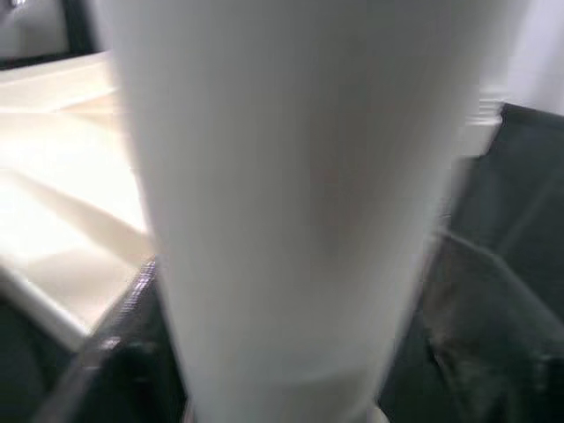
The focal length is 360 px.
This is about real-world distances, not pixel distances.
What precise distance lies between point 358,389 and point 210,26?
63 mm

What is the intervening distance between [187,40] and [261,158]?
18 millimetres

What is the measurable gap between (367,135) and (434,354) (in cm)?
4.7

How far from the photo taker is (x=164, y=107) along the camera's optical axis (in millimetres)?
48

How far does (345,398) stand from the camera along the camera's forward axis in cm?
6.4

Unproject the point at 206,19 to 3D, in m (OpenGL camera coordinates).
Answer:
(-0.009, 0.023, -0.043)

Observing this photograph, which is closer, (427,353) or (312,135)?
(312,135)

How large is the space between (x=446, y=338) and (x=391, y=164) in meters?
0.038

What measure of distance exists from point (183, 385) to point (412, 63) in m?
0.062

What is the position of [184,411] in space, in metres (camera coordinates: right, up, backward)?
(-0.017, -0.035, -0.061)

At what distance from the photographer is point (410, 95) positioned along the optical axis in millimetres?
47

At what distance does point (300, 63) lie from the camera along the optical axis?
4.4cm

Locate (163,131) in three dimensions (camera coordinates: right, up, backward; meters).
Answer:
(-0.017, 0.011, -0.051)

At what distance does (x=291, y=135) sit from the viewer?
1.91 inches

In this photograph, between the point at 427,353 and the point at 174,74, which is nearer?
the point at 174,74

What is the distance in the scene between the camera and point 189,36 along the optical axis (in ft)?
0.141

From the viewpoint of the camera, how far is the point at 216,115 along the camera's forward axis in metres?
0.049

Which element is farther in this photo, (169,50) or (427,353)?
(427,353)

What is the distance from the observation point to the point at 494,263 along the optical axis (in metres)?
0.066

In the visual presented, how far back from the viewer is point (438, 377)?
0.218 feet
